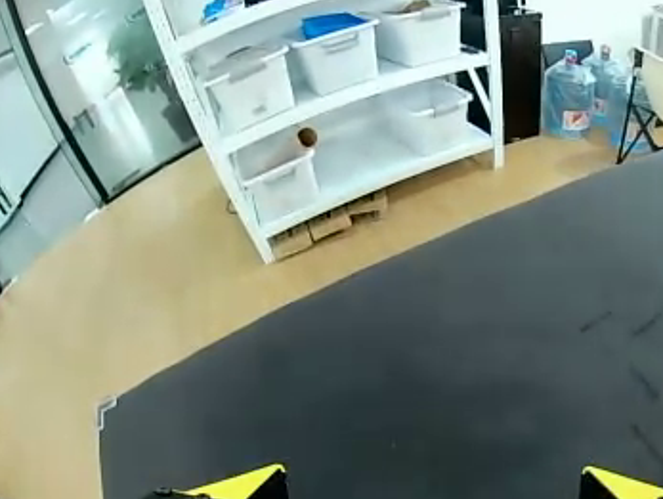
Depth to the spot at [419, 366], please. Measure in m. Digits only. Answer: 0.334
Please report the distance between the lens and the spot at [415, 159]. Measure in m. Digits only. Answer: 1.656
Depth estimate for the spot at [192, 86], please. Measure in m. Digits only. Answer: 1.193
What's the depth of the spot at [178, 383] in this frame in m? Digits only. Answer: 0.406
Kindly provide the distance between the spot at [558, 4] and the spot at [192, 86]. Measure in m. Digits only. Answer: 1.867
